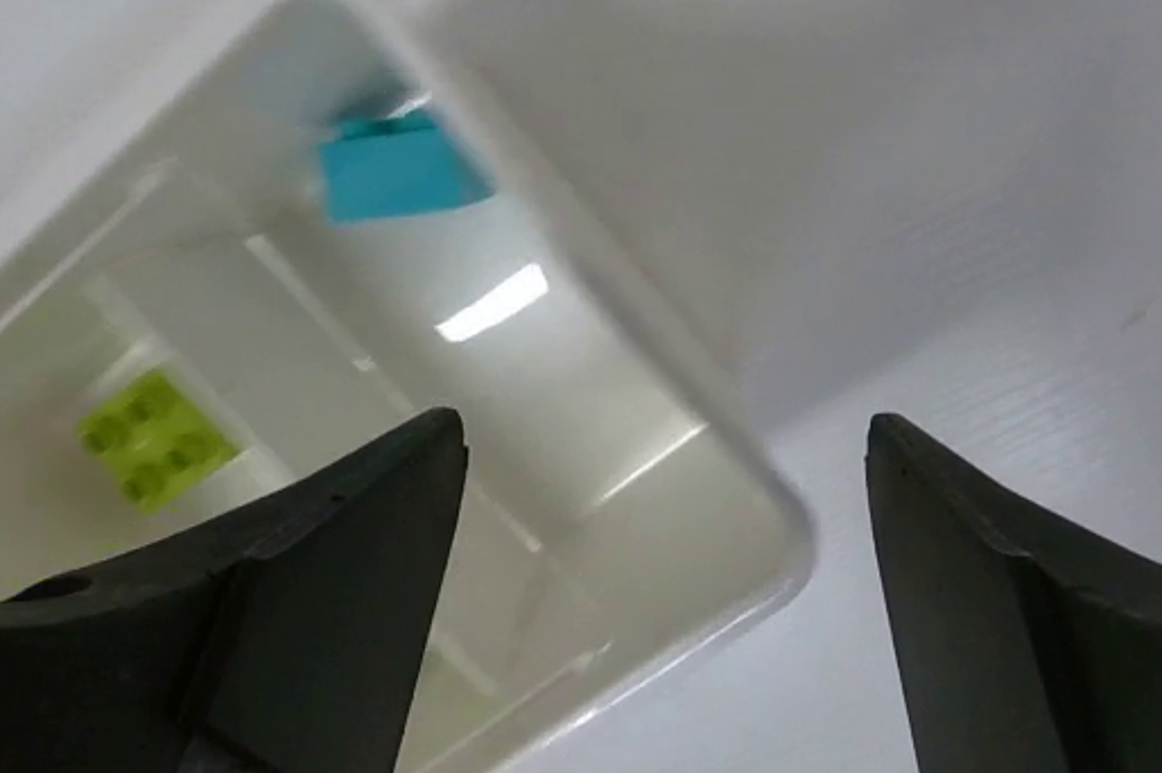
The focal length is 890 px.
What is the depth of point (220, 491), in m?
0.26
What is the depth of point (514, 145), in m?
0.23
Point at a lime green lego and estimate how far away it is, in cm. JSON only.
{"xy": [145, 432], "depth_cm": 23.5}
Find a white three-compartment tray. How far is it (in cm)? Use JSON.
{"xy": [627, 527], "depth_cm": 23.5}
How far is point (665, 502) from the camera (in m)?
0.23
